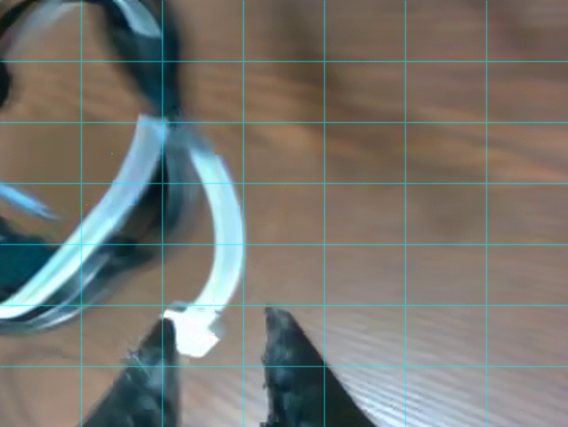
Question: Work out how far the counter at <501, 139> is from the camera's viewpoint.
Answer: 274mm

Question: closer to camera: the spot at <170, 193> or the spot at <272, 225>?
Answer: The spot at <170, 193>

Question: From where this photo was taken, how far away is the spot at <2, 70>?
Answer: 173mm

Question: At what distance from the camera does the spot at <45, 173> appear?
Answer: 439mm

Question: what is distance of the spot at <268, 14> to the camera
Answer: 355mm

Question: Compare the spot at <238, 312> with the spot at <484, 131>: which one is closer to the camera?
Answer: The spot at <484, 131>

